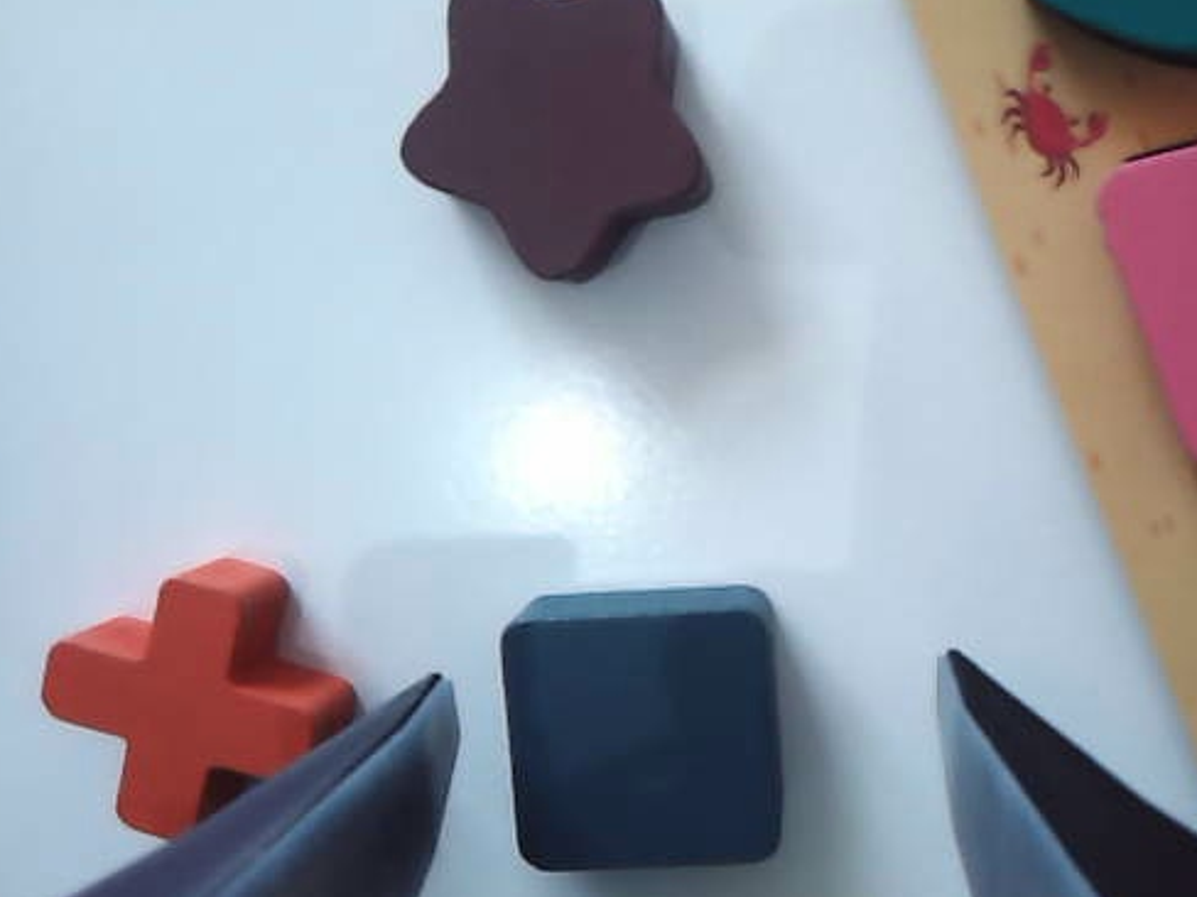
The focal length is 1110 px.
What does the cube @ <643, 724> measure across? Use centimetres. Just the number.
3.3
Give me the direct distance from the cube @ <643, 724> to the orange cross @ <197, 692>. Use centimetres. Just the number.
5.4
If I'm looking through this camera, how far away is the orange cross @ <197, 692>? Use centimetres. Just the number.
13.6
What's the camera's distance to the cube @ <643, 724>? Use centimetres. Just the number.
13.4
